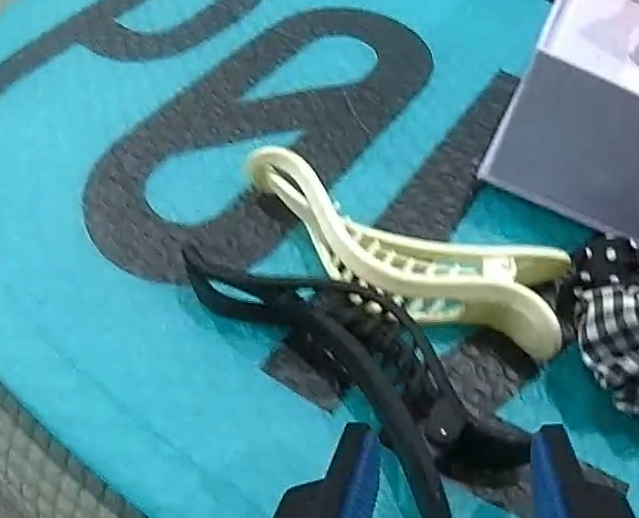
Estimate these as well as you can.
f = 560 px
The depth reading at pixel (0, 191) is 192 mm.
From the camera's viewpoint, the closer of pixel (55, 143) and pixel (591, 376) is pixel (591, 376).
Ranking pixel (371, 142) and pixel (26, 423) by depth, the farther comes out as pixel (371, 142).
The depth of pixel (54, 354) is 158 mm.
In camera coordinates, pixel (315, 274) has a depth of 176 mm.
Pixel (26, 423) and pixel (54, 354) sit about 26 mm from each other.
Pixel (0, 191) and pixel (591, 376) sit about 220 mm from each other.
